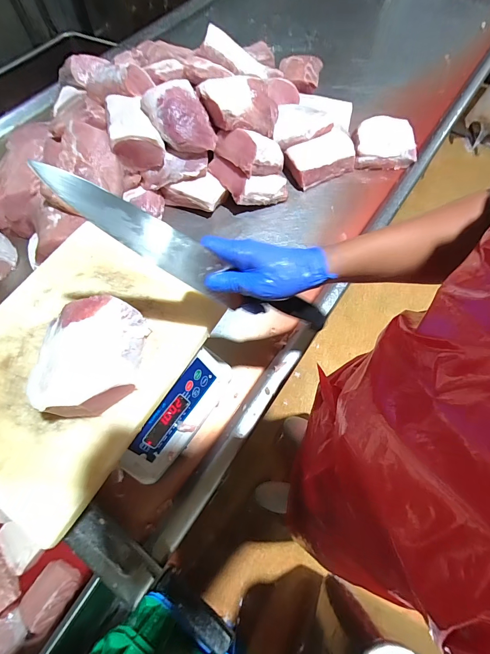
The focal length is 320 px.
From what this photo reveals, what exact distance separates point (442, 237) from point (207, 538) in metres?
1.27

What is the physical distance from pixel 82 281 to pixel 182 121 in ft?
1.41

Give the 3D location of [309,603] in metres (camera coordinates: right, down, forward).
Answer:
(0.232, 0.988, 1.136)

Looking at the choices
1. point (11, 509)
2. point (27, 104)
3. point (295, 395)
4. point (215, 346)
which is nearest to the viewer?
point (11, 509)

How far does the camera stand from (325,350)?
1.55 metres

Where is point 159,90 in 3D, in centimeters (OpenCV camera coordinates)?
(-18.3, -50.5, 67.8)

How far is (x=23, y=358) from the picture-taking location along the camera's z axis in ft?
1.50

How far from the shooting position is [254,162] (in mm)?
702

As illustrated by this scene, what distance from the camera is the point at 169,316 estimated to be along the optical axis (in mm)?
466

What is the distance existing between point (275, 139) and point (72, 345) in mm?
702

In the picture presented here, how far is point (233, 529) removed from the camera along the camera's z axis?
3.941 ft

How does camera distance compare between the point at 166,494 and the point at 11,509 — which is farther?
the point at 166,494

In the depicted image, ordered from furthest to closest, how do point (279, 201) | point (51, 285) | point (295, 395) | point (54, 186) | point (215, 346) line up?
point (295, 395)
point (279, 201)
point (215, 346)
point (51, 285)
point (54, 186)

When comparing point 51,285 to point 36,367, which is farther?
point 51,285

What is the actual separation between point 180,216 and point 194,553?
1155 mm

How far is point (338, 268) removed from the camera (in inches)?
13.55

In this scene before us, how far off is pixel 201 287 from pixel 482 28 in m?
1.71

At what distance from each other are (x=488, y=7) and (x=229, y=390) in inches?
79.17

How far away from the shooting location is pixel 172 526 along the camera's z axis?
0.49 metres

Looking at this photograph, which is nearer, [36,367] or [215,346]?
[36,367]

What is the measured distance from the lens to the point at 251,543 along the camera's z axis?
1191 millimetres

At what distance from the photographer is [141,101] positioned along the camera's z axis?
704mm

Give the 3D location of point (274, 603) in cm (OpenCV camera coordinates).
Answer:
(10.5, 98.5, 113.2)
